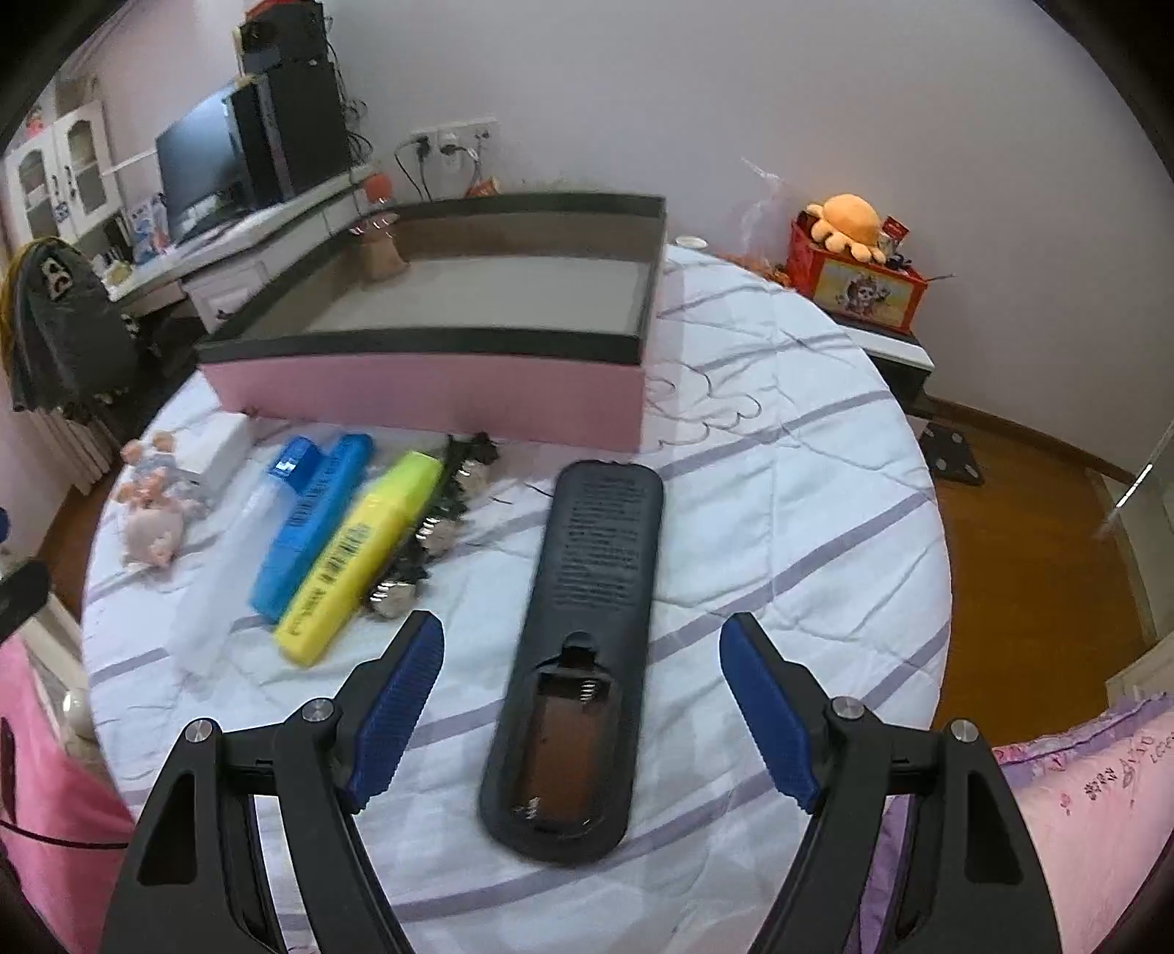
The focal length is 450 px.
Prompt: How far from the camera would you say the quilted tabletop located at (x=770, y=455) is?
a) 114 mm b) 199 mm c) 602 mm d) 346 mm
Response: b

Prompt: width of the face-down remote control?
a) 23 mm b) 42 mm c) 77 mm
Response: b

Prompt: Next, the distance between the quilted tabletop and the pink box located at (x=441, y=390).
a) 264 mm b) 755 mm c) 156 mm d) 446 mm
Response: c

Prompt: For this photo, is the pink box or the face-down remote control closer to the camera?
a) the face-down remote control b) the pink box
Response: a

